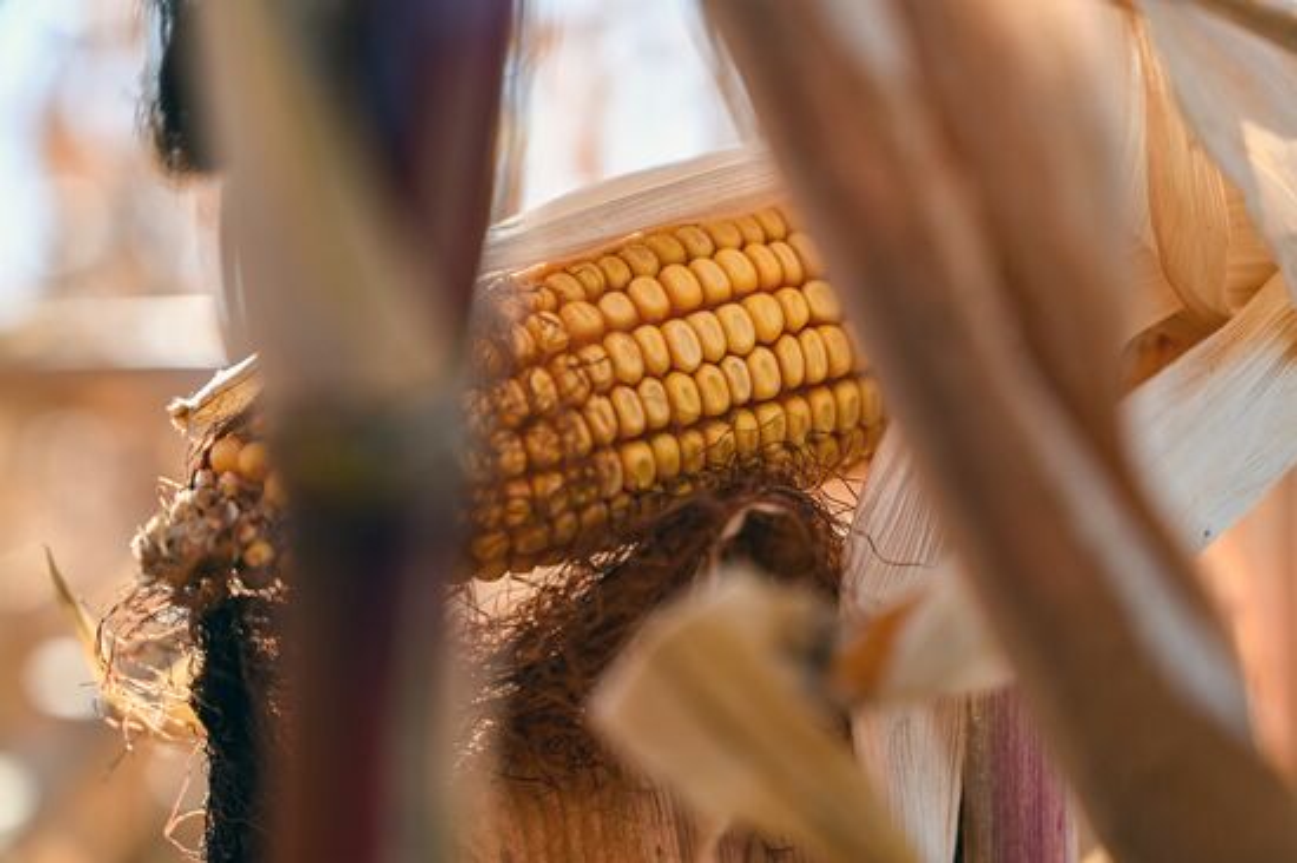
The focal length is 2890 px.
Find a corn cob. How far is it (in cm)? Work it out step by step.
Location: (637, 390)
Edges: (241, 555), (840, 324)
Apparent size = sqrt((840 - 241)^2 + (555 - 324)^2) = 642 px
Real size: about 11.5 cm
Depth = focal length * real size / apparent size = 2890 * 11.5 / 642 = 51.8 cm
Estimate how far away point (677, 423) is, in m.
0.515
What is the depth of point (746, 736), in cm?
37.1
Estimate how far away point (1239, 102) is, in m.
0.474
